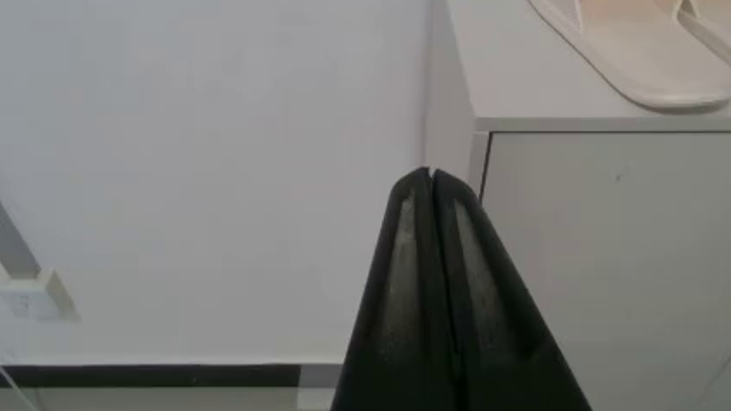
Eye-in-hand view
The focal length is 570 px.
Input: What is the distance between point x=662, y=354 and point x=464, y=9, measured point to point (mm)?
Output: Approximately 345 millimeters.
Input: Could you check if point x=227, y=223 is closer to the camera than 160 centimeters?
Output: yes
